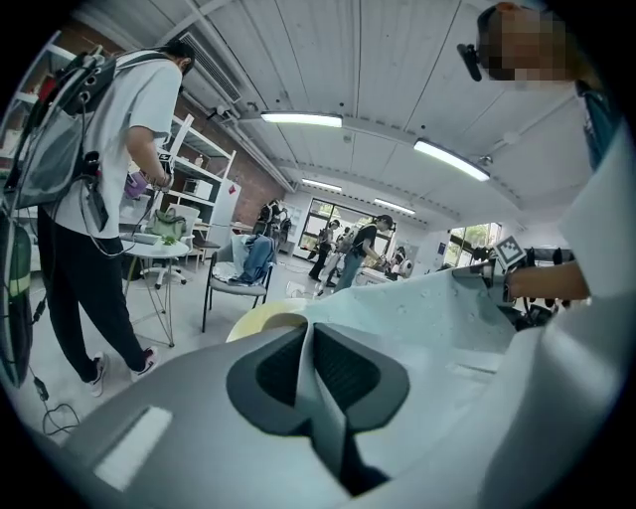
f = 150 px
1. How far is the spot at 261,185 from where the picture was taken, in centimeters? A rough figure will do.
417 cm.
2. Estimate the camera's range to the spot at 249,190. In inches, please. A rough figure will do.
148 in.
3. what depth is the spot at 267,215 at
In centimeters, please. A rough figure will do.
325 cm.
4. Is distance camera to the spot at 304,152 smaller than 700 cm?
Yes.
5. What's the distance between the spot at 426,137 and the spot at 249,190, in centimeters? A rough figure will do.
402 cm.
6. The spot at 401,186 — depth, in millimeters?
3210 mm.
